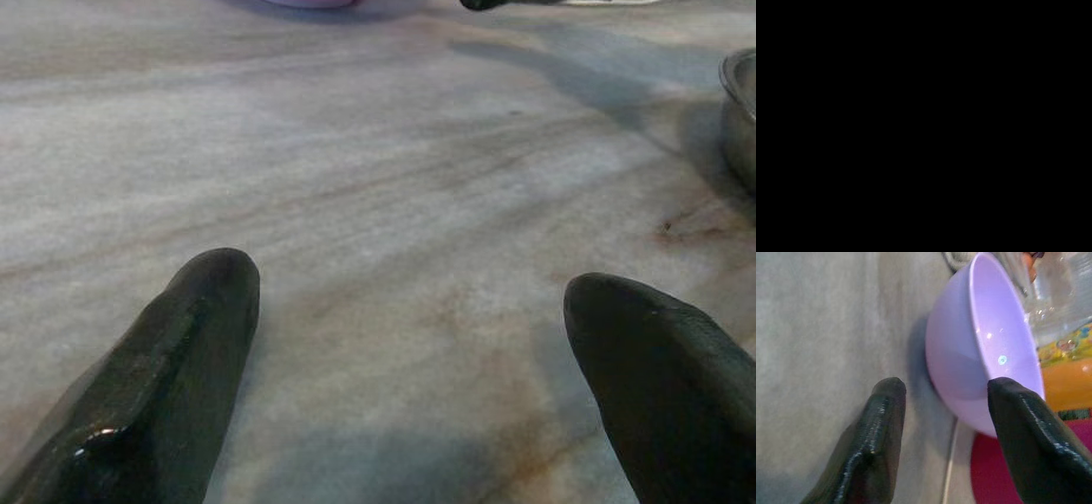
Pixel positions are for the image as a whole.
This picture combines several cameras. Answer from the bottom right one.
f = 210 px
Is the spot at pixel x=895, y=275 less than 10 inches from the camera? (yes/no) Answer: Yes
What's the distance to the spot at pixel x=937, y=452 from the camera position? Answer: 6.1 inches
Tell me which of the spot at pixel x=1065, y=290 and the spot at pixel x=797, y=347 is more distant from the lens. Answer: The spot at pixel x=1065, y=290
Now find how far the spot at pixel x=1044, y=318 is from the spot at pixel x=1065, y=290. Answer: 2.9 inches
